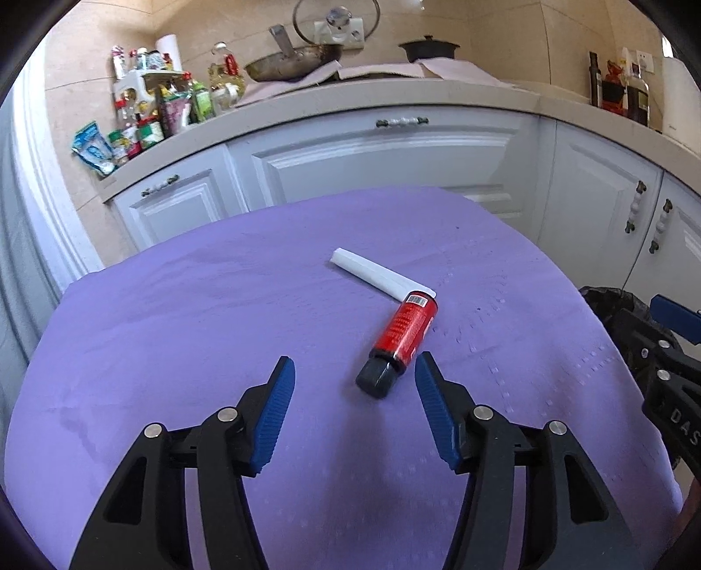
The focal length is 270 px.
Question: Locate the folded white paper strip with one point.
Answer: (376, 273)

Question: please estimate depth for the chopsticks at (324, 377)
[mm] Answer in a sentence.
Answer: I don't see the chopsticks anywhere in the frame.

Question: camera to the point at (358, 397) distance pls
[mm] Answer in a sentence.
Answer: It's about 144mm away.

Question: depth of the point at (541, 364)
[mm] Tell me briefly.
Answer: Roughly 135mm from the viewpoint.

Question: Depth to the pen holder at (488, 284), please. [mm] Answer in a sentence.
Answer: The camera can't see the pen holder from here.

